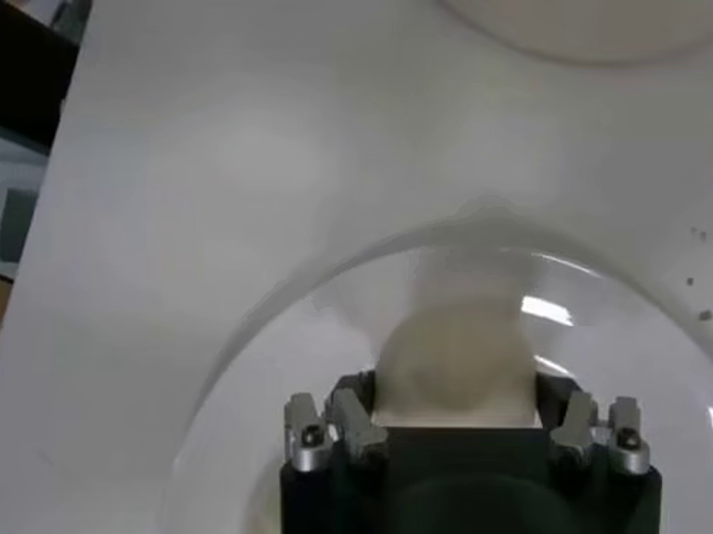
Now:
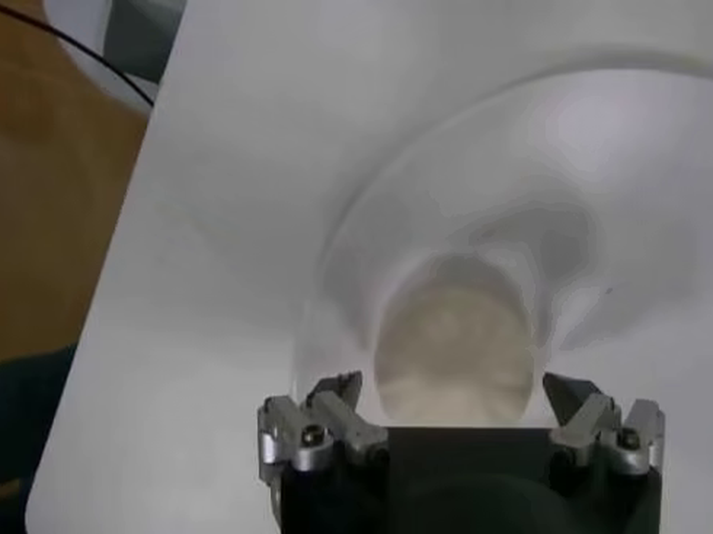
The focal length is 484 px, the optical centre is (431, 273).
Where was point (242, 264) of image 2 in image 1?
[97, 491]
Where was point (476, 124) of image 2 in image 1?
[302, 317]
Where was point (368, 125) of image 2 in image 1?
[211, 329]
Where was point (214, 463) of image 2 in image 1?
out of view
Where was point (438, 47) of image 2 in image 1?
[266, 246]
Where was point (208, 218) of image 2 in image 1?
[58, 452]
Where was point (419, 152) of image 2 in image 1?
[253, 353]
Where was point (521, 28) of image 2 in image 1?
[338, 216]
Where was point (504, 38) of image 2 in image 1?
[324, 228]
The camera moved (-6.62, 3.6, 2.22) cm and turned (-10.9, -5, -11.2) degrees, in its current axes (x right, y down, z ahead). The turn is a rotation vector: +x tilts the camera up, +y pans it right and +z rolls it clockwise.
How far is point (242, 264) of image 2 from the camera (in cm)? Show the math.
Same point in image 1: (97, 491)
Lens distortion: small
Without the rotation = (97, 491) rotated by (10.9, 5, 11.2) degrees = (147, 323)
Shift in x = 147 - 242 = -95 px
Pixels from centre = 147 - 431 = -284 px
Depth = (focal length * move right - pixels from centre * move ahead) / shift = (484 * (-6.62) - (-284) * 2.22) / (-95) = (-3204.08 - (-630.48)) / (-95) = -2573.6 / (-95) = 27.1 cm
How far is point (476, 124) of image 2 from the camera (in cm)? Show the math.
Same point in image 1: (302, 317)
Lens distortion: small
Without the rotation = (302, 317) rotated by (10.9, 5, 11.2) degrees = (349, 204)
Shift in x = 349 - 476 = -127 px
Pixels from centre = 349 - 431 = -82 px
Depth = (focal length * move right - pixels from centre * move ahead) / shift = (484 * (-6.62) - (-82) * 2.22) / (-127) = (-3204.08 - (-182.04)) / (-127) = -3022.04 / (-127) = 23.8 cm
